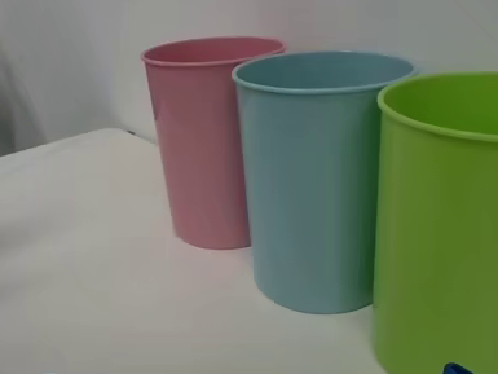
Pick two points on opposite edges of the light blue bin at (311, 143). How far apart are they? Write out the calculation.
Real span ≈ 26.6 cm
Edges: (323, 52), (323, 312)
Span in the image = 312 − 52 = 260 px
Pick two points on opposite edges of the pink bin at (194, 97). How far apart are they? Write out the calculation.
Real span ≈ 26.7 cm
Edges: (213, 38), (213, 247)
Span in the image = 247 − 38 = 209 px
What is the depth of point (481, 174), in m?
0.296
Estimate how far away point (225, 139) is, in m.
0.543
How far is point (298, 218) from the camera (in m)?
0.459
